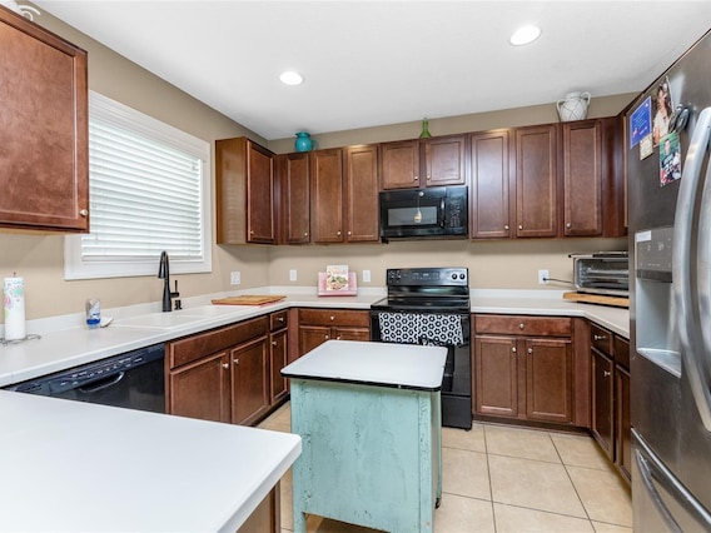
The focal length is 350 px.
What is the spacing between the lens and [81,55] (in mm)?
1666

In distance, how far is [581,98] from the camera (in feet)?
9.10

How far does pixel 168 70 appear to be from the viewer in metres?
2.39

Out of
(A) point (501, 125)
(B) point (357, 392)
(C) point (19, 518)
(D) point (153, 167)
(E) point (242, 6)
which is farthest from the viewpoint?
(A) point (501, 125)

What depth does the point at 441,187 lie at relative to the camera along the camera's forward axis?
9.71 feet

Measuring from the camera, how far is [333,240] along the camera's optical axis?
3.28 metres

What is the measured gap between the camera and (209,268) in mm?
2955

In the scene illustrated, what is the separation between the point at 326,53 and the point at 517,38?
45.1 inches

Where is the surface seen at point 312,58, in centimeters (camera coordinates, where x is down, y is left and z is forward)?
(-134, 28, 227)

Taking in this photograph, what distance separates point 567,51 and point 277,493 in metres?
2.82

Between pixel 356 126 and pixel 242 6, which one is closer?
pixel 242 6

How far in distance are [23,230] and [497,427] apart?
3.06 metres

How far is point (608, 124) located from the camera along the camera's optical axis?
2.62m

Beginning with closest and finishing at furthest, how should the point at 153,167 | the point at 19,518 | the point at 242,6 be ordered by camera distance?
the point at 19,518 → the point at 242,6 → the point at 153,167

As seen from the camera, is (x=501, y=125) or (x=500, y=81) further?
(x=501, y=125)

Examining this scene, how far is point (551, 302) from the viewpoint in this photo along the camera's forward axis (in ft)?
9.28

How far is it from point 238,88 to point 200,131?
1.67 feet

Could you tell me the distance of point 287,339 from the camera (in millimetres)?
3005

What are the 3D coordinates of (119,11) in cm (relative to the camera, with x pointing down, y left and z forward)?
(-132, 123, 182)

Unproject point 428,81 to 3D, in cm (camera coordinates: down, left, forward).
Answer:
(-136, -54, 261)

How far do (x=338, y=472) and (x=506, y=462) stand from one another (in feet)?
4.29

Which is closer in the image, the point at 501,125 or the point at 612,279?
the point at 612,279

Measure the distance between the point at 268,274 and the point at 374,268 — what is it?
121 centimetres
